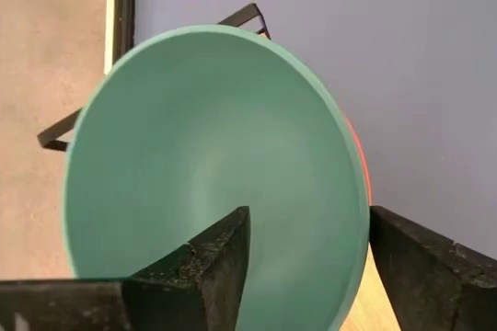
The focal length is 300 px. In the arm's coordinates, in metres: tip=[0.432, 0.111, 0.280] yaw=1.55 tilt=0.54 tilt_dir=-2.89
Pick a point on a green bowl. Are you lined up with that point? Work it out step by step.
Green bowl: at (206, 147)
Where the gripper would land: (316, 220)
Error right in the image ≈ -0.064 m
Error up in the image ≈ 0.043 m
Image right, in the arm's axes = (cos(yaw), sin(yaw)) = (cos(1.55), sin(1.55)) = (0.021, 1.000)
Image up, in the arm's axes = (-sin(yaw), cos(yaw)) = (-1.000, 0.021)
Move = error right × image right + error up × image up = -0.064 × (0.021, 1.000) + 0.043 × (-1.000, 0.021) = (-0.044, -0.063) m
New position = tip + move = (0.432, 0.111) + (-0.044, -0.063) = (0.388, 0.048) m
Length of the move = √((-0.044)² + (-0.063)²) = 0.077 m
Lined up (within 0.02 m)? 0.077 ≥ 0.02, so no
